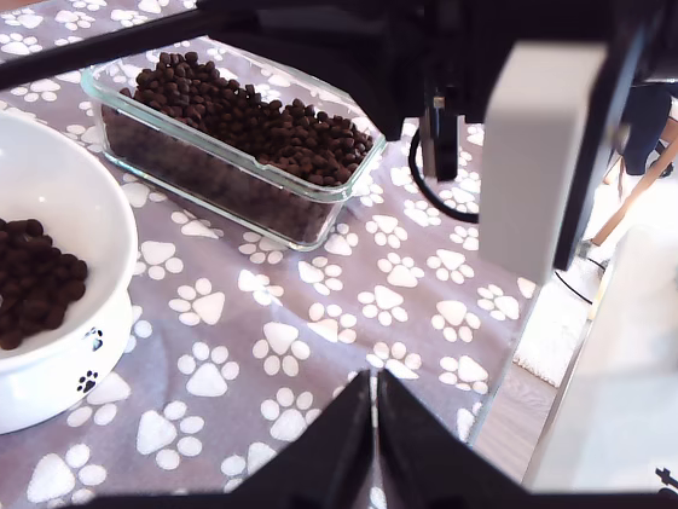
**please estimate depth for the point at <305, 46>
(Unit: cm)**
roughly 20.3 cm

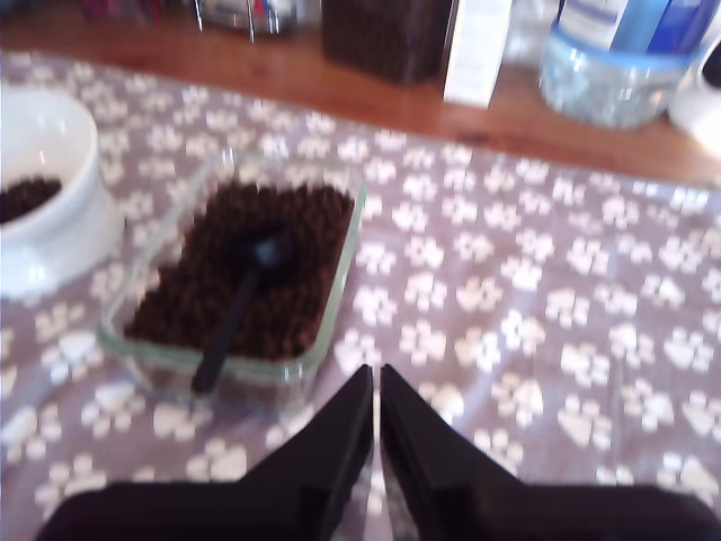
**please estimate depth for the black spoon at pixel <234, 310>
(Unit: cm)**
roughly 26.6 cm

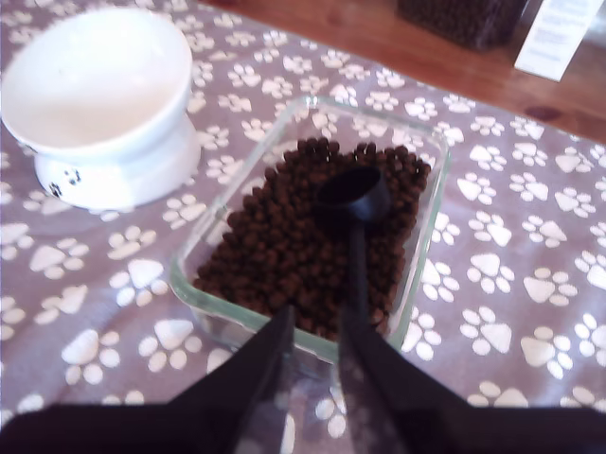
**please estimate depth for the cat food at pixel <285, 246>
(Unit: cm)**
roughly 24.7 cm

